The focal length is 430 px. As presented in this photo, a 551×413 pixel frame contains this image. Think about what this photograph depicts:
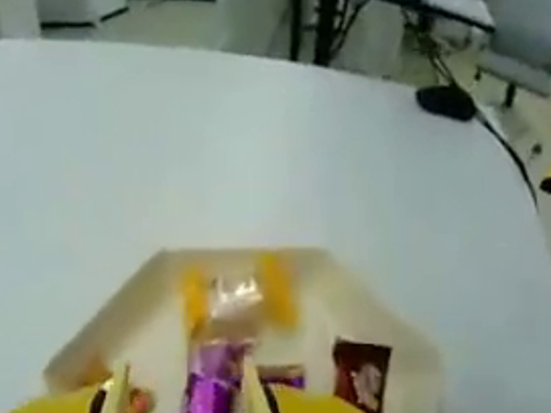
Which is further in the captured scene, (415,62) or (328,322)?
(415,62)

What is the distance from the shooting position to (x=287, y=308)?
26.7 centimetres

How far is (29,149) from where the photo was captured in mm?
423

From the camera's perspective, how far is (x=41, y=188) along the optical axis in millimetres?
370

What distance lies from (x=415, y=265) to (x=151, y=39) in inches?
132.64

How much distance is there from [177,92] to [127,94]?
0.07 m

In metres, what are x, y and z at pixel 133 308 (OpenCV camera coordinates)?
(-0.087, 0.064, 0.251)

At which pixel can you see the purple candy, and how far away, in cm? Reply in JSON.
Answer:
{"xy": [210, 397], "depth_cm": 20.7}

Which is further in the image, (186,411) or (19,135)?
(19,135)

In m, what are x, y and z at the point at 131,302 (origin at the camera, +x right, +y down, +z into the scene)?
(-0.088, 0.060, 0.251)

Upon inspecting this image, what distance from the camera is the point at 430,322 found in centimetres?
29.3

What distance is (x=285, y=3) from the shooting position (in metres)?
1.95

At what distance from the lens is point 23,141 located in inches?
17.18

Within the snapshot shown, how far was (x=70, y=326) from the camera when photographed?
0.837 feet

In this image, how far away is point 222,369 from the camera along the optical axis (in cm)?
22.3

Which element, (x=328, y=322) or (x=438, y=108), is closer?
(x=328, y=322)

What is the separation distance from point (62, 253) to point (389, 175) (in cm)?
32.5

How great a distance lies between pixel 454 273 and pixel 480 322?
0.05 meters
